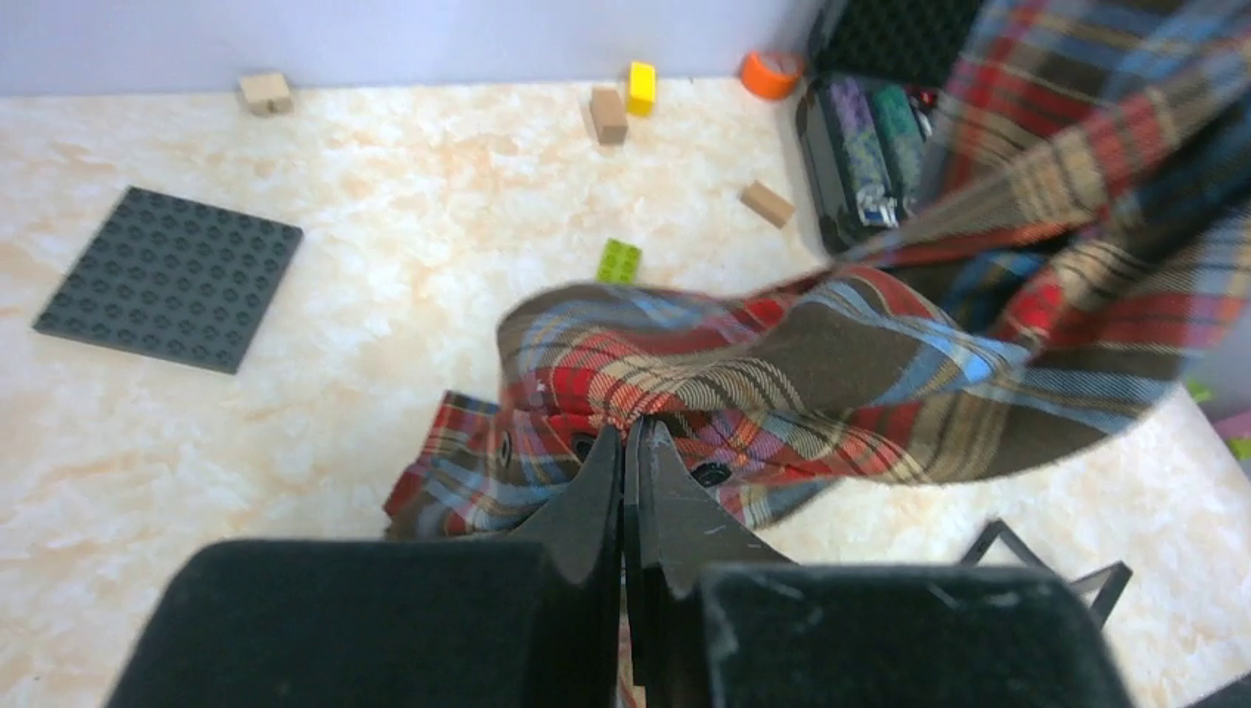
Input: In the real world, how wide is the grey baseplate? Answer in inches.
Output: Approx. 5 inches
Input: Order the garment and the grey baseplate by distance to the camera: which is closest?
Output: The garment
